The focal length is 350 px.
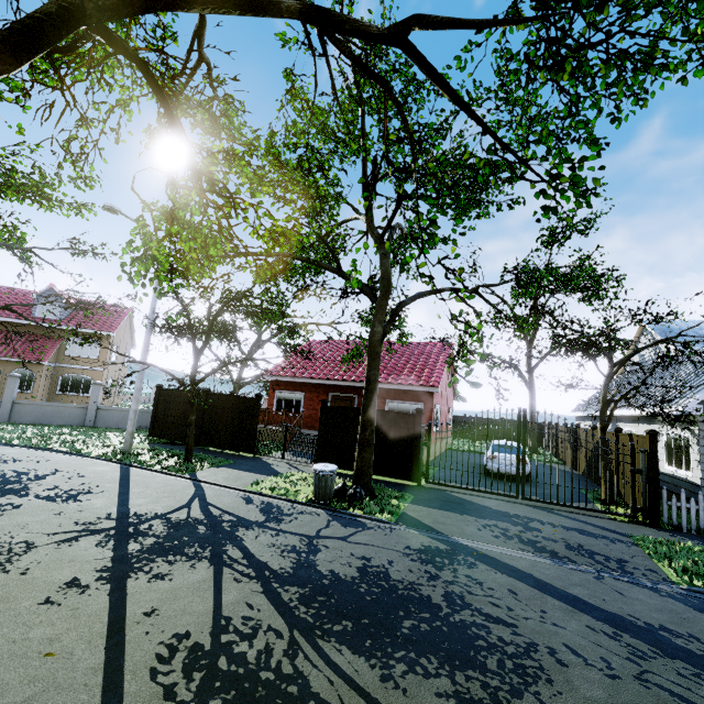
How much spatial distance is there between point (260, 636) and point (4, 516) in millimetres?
6111

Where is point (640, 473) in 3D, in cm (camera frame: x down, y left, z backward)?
(353, -838, -1021)

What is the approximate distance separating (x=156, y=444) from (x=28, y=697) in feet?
47.1

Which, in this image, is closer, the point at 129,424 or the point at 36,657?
the point at 36,657

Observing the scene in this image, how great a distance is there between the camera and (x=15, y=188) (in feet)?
35.8

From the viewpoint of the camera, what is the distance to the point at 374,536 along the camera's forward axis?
7465 millimetres

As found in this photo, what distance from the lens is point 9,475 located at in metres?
9.27

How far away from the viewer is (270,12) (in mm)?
3961

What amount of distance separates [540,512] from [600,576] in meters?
3.86

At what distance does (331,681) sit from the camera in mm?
3475

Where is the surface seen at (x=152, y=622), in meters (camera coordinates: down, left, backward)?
(3.14, 2.32, -4.09)

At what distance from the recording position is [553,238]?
18.2 metres

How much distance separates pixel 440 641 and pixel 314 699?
68.2 inches

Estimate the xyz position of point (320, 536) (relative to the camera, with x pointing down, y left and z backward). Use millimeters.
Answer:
(3756, 639, -7176)

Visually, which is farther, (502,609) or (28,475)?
(28,475)

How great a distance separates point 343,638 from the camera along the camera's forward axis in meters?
4.12

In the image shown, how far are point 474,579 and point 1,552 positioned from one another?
7.44 m

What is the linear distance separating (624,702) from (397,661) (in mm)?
2276

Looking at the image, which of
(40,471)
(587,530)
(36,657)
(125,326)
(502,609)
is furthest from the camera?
(125,326)

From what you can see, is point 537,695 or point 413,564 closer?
point 537,695

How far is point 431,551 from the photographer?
6.93 m

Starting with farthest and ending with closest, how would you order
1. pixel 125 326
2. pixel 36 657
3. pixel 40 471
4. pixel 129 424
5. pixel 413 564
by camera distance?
1. pixel 125 326
2. pixel 129 424
3. pixel 40 471
4. pixel 413 564
5. pixel 36 657

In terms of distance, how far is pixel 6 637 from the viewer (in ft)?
12.0
